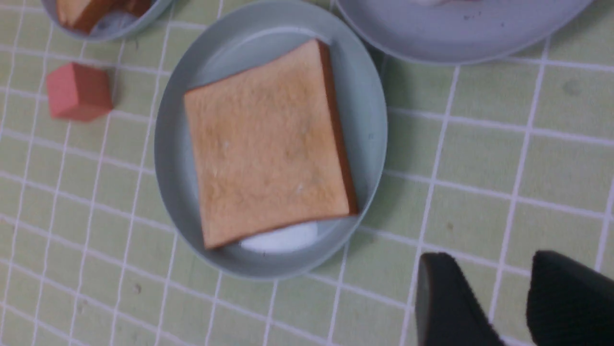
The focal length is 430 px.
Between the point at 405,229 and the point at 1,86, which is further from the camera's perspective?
the point at 1,86

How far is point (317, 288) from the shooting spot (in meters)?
0.309

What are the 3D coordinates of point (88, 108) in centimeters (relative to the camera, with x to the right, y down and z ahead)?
(-19.4, -6.1, 37.3)

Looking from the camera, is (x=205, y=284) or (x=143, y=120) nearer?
(x=205, y=284)

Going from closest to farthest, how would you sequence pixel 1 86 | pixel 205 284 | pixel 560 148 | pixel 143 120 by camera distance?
pixel 560 148 → pixel 205 284 → pixel 143 120 → pixel 1 86

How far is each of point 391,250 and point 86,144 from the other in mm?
296

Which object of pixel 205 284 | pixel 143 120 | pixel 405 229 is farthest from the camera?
pixel 143 120

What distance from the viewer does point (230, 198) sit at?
0.313 m

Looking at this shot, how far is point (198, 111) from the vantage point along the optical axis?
1.090 ft

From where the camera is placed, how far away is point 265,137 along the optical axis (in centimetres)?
30.3

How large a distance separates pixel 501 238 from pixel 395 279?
2.81 inches

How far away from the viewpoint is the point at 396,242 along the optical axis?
28.8cm

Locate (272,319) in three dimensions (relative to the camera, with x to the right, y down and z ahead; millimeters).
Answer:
(-32, 102, 322)

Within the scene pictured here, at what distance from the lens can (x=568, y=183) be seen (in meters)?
0.252

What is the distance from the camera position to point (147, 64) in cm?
38.0

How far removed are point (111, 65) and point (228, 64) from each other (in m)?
0.128

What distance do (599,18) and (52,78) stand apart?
0.406 metres

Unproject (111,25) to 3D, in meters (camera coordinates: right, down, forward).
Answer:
(-0.177, -0.134, 0.377)

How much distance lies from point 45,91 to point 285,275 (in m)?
0.314

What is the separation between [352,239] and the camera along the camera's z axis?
30.0cm

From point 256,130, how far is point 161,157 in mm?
91

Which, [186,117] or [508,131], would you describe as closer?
[508,131]

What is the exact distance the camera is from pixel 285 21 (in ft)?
1.047
